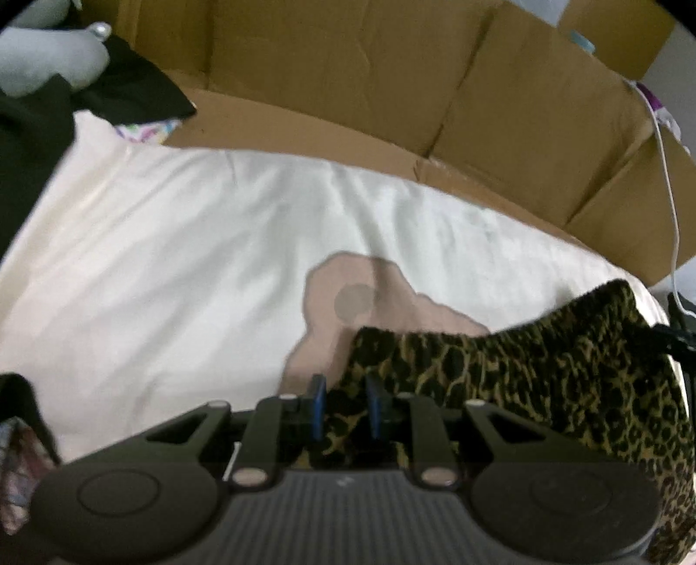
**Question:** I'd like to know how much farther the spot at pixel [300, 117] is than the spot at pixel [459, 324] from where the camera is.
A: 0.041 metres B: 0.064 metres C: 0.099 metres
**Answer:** C

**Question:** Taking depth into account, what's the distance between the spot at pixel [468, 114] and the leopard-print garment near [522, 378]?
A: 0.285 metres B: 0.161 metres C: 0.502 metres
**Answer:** A

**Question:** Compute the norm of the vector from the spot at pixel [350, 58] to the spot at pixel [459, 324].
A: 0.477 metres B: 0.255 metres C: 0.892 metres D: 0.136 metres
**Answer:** B

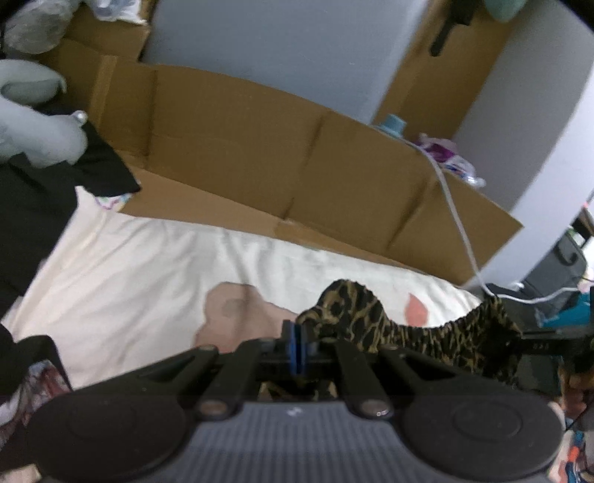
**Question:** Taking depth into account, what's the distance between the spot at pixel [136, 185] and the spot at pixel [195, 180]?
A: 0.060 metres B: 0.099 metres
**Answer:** B

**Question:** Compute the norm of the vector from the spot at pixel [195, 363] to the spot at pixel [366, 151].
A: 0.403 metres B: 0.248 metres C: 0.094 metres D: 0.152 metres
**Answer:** A

